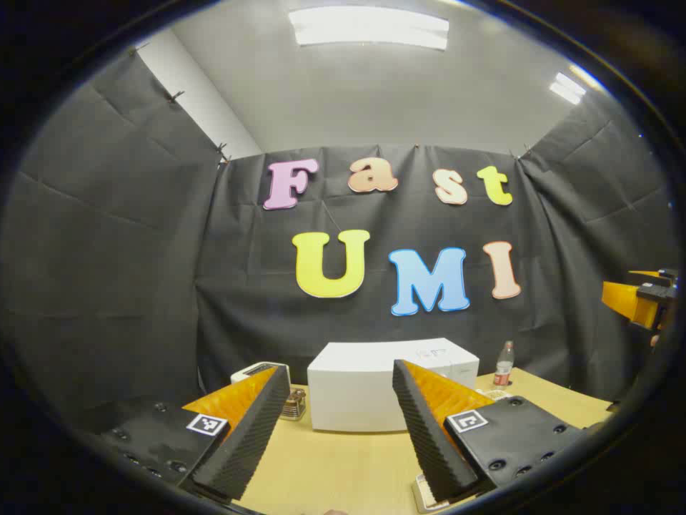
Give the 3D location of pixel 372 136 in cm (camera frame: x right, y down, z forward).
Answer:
(37.1, -166.5, 241.5)

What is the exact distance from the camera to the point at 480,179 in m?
1.111

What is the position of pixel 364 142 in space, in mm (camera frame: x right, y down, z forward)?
(274, -1635, 2532)

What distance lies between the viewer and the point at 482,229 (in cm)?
102.4

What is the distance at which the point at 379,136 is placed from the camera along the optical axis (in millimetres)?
2383

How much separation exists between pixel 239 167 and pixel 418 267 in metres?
1.226

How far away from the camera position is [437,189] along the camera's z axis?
1092mm

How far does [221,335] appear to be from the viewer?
0.912 metres

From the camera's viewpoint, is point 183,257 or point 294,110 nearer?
point 183,257

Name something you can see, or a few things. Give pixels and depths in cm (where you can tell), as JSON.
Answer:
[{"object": "closed microwave oven", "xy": [371, 385], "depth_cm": 47.4}, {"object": "tabletop", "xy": [342, 465]}]

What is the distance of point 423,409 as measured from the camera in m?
0.076

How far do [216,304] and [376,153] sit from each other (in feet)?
4.122

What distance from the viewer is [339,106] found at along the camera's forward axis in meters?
2.022

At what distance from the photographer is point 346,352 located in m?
0.656

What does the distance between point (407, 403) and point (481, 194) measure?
52.65 inches

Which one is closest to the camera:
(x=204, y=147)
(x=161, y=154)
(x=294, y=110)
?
(x=161, y=154)

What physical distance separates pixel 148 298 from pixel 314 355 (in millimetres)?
753

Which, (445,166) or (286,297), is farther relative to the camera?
(445,166)
